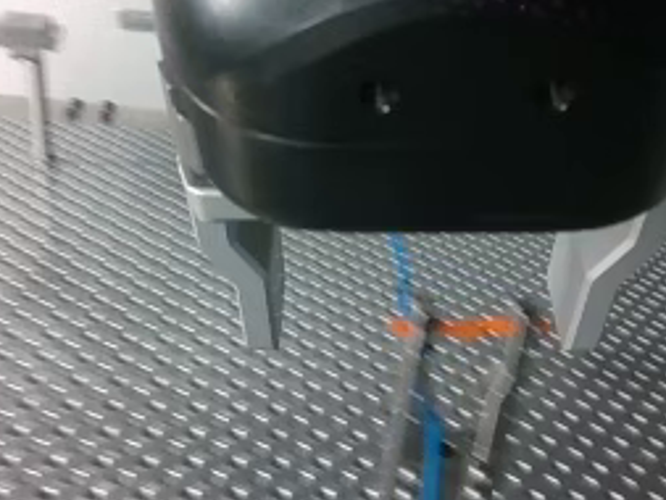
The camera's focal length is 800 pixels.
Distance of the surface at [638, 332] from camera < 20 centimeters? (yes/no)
no

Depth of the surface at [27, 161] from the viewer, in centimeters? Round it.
approx. 66 centimeters

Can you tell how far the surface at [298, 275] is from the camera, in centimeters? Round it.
approx. 54 centimeters

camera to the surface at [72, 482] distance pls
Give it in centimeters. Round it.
approx. 35 centimeters

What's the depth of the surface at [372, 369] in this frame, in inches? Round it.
approx. 18 inches

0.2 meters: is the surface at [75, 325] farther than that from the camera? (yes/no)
yes

